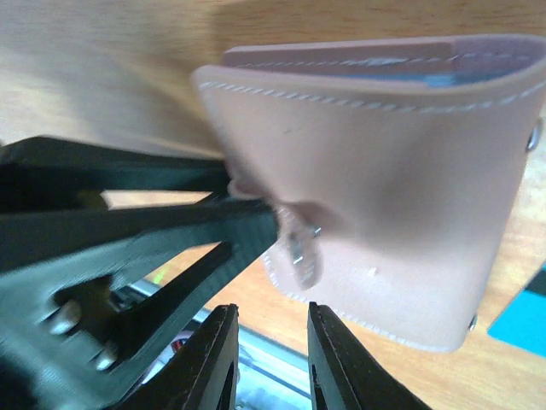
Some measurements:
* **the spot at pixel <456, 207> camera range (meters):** 0.07
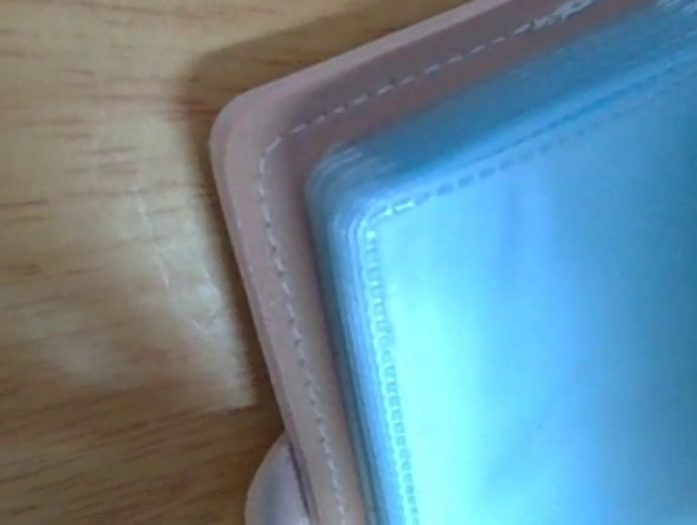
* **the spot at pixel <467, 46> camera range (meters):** 0.09
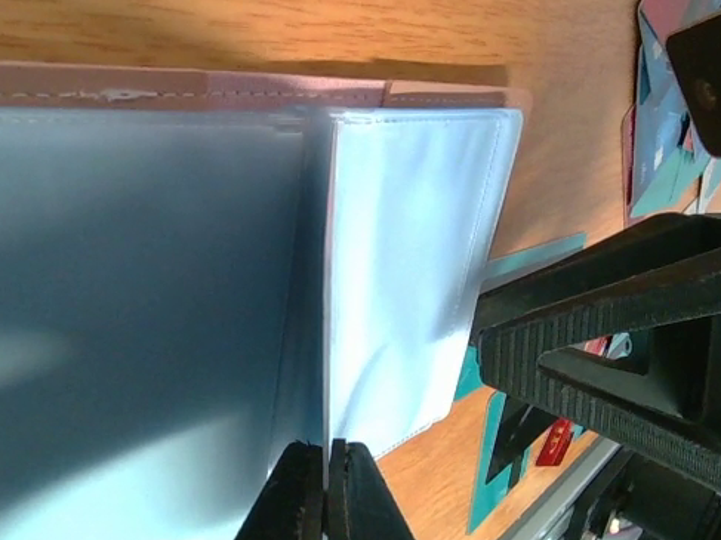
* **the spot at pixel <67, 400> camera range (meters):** 0.09
